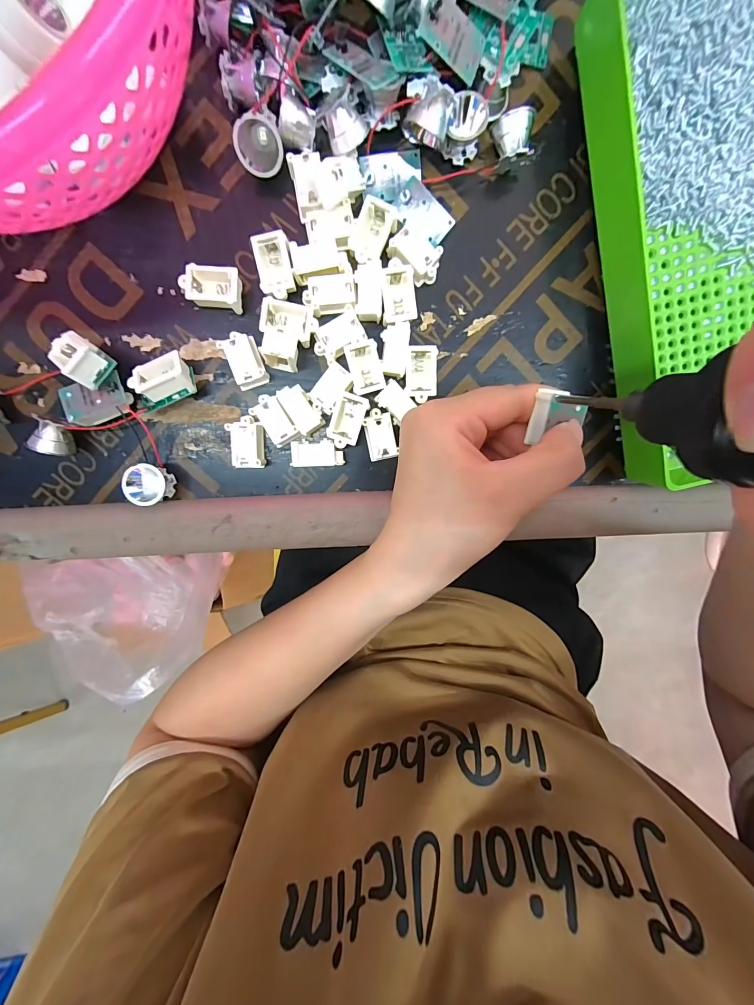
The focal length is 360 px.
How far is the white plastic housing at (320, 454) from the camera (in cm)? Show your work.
Opposite edges: (290, 454), (343, 452)
Physical size ≈ 3.1 cm
Apparent size = √((343 − 290)² + (454 − 452)²) = 53 px
Distance from the camera = focal length × physical size / apparent size = 360 × 3.1 / 53 = 21.1 cm
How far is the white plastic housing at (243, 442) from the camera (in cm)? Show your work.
Opposite edges: (247, 415), (247, 468)
Physical size ≈ 3.1 cm
Apparent size = 468 − 415 = 53 px
Distance from the camera = focal length × physical size / apparent size = 360 × 3.1 / 53 = 21.1 cm
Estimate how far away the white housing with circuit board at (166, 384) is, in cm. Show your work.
Opposite edges: (134, 393), (190, 368)
Physical size ≈ 3.3 cm
Apparent size = √((190 − 134)² + (393 − 368)²) = 61 px
Distance from the camera = focal length × physical size / apparent size = 360 × 3.3 / 61 = 19.5 cm
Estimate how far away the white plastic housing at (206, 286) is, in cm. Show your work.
Opposite edges: (178, 285), (242, 285)
Physical size ≈ 3.4 cm
Apparent size = 242 − 178 = 64 px
Distance from the camera = focal length × physical size / apparent size = 360 × 3.4 / 64 = 19.1 cm
